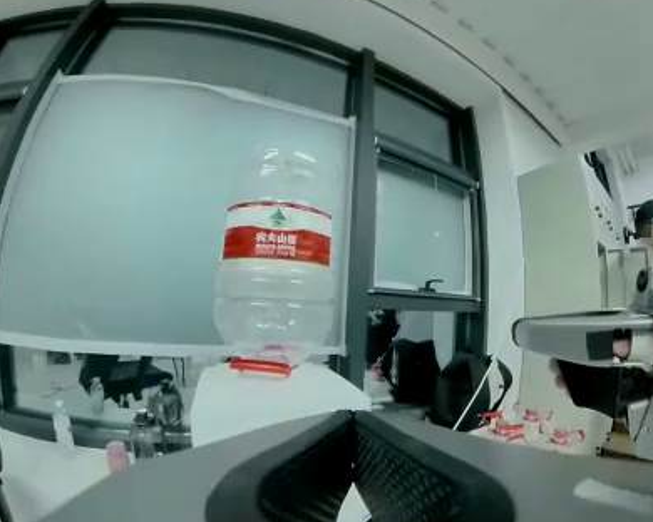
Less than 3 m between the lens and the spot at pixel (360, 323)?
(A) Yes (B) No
(A) Yes
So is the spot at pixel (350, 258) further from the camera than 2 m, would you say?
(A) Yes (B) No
(B) No
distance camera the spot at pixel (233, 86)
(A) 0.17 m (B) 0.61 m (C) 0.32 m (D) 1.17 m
(D) 1.17 m
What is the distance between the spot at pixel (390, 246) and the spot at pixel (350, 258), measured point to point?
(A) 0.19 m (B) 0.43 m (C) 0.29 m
(C) 0.29 m
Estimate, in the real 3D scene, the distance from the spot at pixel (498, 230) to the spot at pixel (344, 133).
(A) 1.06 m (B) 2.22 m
(A) 1.06 m
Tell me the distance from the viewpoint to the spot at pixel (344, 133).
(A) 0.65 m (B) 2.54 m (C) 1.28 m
(C) 1.28 m
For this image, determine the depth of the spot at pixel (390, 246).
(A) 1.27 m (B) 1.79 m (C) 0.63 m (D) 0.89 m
(A) 1.27 m
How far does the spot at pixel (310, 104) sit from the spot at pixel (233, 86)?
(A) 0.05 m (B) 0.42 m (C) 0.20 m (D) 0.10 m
(B) 0.42 m
